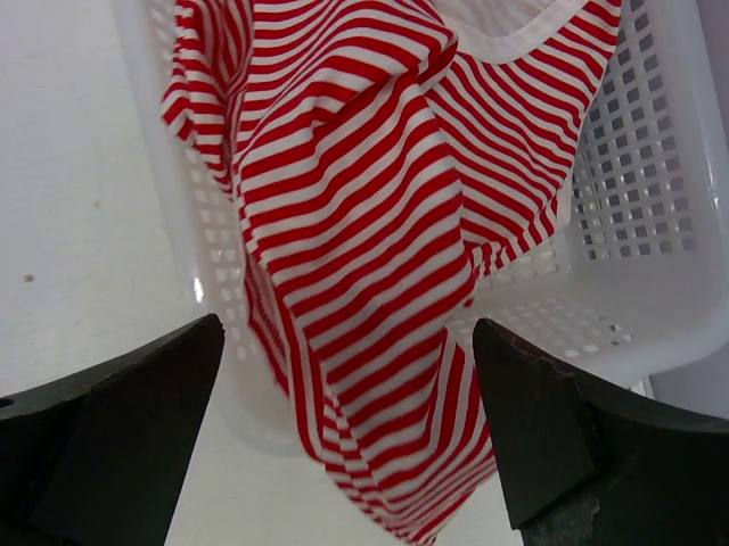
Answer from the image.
(1) Where along the depth axis is the point at (175, 30), counting from the camera?
[A] 11 cm
[B] 23 cm
[C] 104 cm
[D] 49 cm
Solution: [B]
(2) Tell me if the point at (411, 47) is beyond 7 cm from the camera.
[A] Yes
[B] No
Solution: [A]
(3) Give the depth of the point at (56, 150) relative to the camera.
[A] 32 cm
[B] 126 cm
[C] 64 cm
Solution: [A]
(4) What is the depth value of the point at (111, 374)?
[A] 16 cm
[B] 5 cm
[C] 9 cm
Solution: [C]
(5) Where along the depth axis is the point at (422, 162), counting from the camera?
[A] 8 cm
[B] 17 cm
Solution: [B]
(6) What's the camera's distance to the point at (563, 495)?
[A] 3 cm
[B] 5 cm
[C] 14 cm
[D] 8 cm
Solution: [D]
(7) How far is the point at (277, 215) from me, looking through this camera?
[A] 9 cm
[B] 17 cm
[C] 35 cm
Solution: [B]
(8) Q: distance between the point at (277, 215) and the point at (56, 150)?
[A] 25 cm
[B] 67 cm
[C] 15 cm
[D] 41 cm
Solution: [A]
